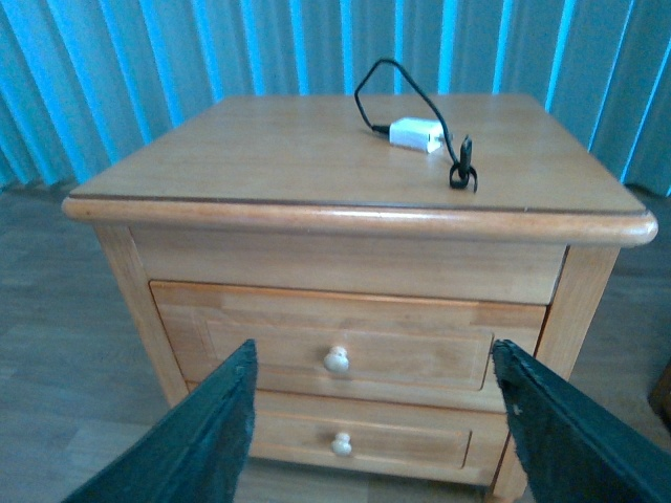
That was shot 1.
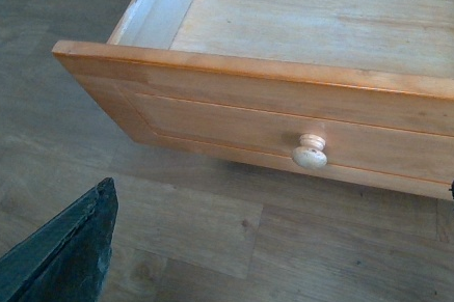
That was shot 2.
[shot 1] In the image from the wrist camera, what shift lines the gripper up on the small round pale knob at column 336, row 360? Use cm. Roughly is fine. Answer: 1 cm left and 22 cm down
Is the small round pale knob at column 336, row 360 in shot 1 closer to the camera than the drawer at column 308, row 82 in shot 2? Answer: Nope
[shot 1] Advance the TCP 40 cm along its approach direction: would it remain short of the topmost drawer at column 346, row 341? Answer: Nope
